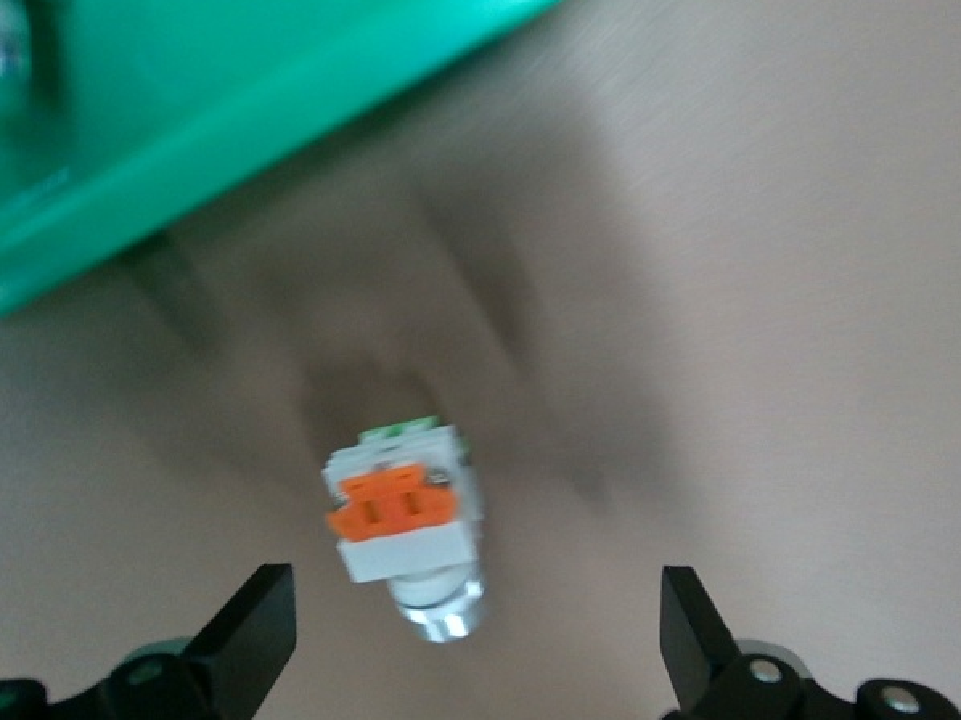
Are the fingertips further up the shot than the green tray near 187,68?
No.
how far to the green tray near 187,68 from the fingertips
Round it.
Around 15 cm to the green tray near 187,68.
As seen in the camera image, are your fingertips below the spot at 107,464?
Yes.
